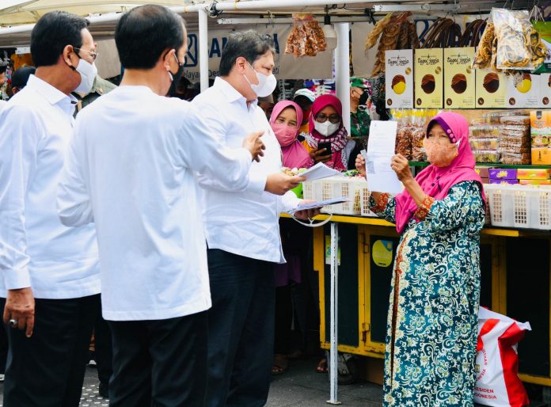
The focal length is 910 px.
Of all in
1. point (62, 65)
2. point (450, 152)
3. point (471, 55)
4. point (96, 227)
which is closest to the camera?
point (96, 227)

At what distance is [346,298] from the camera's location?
18.6ft

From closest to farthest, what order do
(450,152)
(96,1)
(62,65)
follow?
(62,65) → (450,152) → (96,1)

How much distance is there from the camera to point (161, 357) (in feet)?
10.1

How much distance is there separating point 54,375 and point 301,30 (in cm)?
379

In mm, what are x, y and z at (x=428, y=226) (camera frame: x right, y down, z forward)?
(770, 117, 4555)

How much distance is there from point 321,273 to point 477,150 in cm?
125

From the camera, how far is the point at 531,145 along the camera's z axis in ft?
17.7

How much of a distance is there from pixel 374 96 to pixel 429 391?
14.6 ft

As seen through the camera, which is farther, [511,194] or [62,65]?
[511,194]

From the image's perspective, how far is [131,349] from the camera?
3.11 metres

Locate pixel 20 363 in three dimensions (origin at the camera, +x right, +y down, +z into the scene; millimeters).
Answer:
(-984, 618, 3492)

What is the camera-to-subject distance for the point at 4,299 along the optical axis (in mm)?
3611

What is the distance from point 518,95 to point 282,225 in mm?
1775

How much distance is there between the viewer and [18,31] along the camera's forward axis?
7.90 metres

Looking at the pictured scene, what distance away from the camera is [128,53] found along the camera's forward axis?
3.08 m

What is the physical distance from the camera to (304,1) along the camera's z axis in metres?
5.43

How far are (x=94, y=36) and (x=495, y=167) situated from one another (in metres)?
4.99

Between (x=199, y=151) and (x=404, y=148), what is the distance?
3.01 m

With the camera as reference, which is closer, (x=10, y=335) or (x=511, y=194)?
(x=10, y=335)

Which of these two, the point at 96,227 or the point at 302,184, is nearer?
the point at 96,227

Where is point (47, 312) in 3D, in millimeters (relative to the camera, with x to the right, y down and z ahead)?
(-885, 423, 3523)

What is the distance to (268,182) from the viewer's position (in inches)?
142
